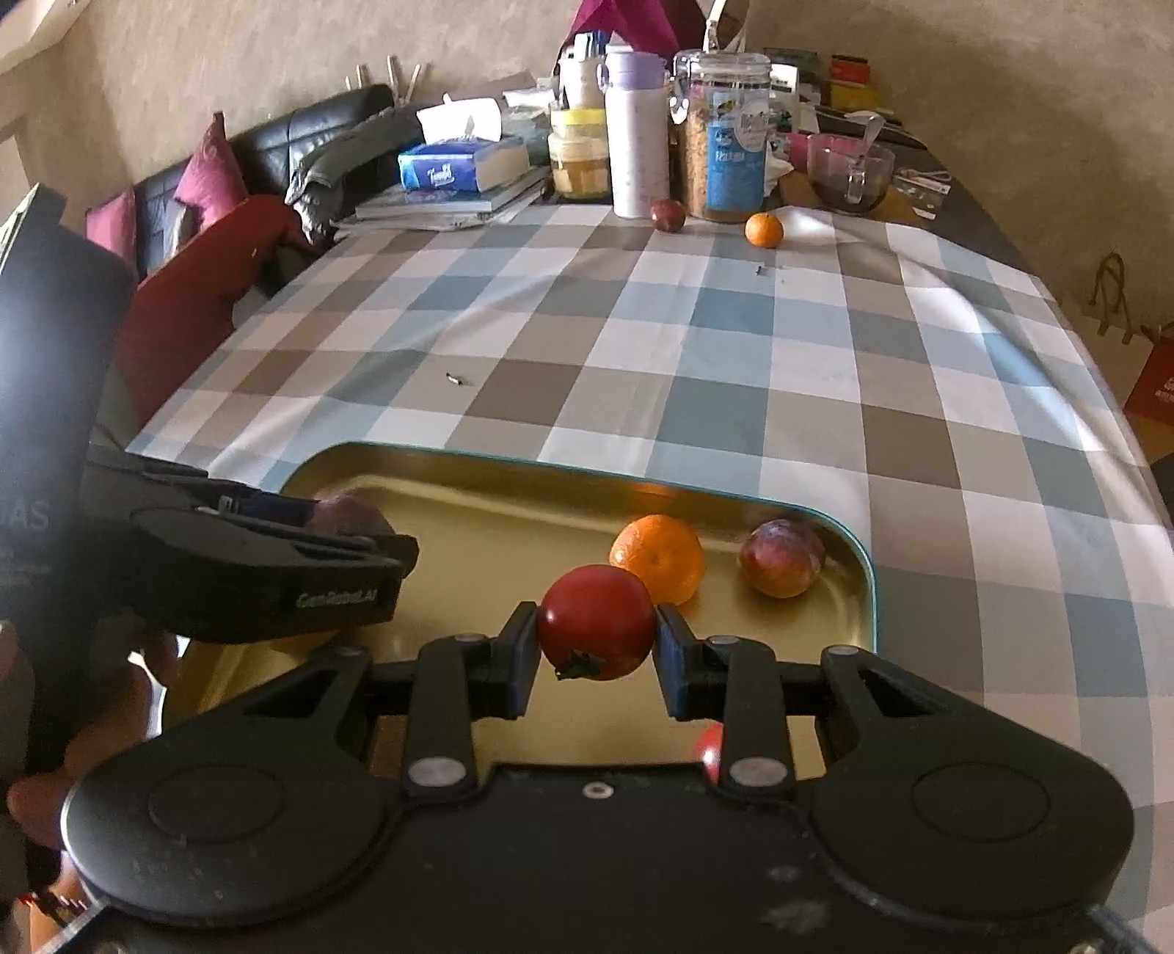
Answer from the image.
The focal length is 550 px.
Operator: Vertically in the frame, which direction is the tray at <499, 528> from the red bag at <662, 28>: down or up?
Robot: Down
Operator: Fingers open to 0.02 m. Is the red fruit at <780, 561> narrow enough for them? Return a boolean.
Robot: False
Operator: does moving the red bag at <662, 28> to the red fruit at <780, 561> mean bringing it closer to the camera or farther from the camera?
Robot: Closer
